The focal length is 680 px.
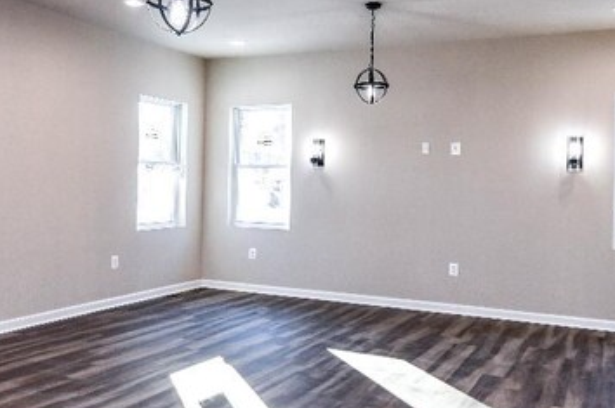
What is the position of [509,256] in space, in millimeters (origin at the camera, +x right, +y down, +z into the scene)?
(2001, 516, 6646)

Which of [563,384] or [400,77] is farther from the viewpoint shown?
[400,77]

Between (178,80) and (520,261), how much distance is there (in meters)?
4.23

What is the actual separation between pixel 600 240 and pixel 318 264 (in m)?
2.97

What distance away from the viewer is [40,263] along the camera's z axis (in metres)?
6.03

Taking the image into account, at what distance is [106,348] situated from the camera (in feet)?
17.0

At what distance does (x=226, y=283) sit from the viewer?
8.15m

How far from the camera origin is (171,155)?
787cm

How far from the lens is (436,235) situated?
6995mm

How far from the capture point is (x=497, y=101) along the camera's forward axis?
6.71 m

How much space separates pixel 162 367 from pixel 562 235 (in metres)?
3.94

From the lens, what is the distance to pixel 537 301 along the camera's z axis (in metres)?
6.52

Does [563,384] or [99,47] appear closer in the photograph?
[563,384]

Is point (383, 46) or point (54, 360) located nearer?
point (54, 360)

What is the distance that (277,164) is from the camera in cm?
797

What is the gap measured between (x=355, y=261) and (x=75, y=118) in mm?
3232

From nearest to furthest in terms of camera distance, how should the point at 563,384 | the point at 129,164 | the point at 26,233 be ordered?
the point at 563,384, the point at 26,233, the point at 129,164

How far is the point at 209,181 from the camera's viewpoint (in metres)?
8.25

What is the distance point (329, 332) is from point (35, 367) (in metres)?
2.40

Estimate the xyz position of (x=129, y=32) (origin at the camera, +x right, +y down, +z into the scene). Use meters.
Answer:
(-1.77, -1.71, 6.80)

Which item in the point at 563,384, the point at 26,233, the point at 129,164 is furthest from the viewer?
the point at 129,164

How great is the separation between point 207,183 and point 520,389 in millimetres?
4944

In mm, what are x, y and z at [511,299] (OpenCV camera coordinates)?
(2016, 944, 6632)
